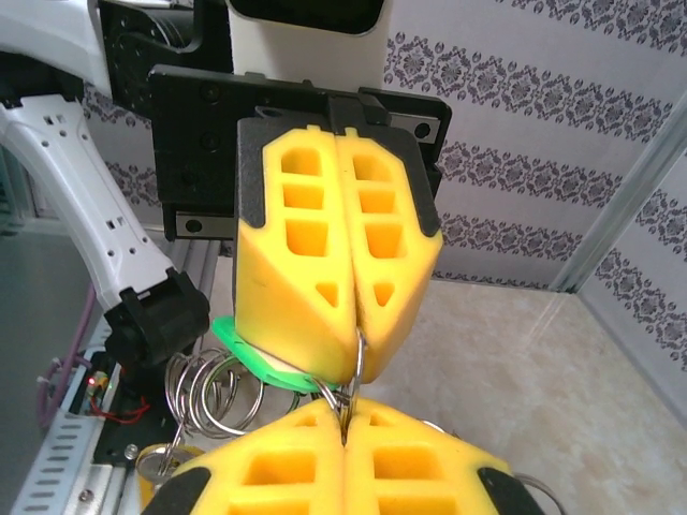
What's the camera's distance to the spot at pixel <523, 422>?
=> roughly 56 centimeters
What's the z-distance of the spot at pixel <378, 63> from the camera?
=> roughly 15 centimeters
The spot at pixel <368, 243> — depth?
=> roughly 10 centimeters
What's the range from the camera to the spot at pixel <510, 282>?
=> roughly 91 centimeters
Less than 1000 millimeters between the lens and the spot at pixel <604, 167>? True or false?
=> true
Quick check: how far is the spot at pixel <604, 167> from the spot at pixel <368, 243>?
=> roughly 82 centimeters
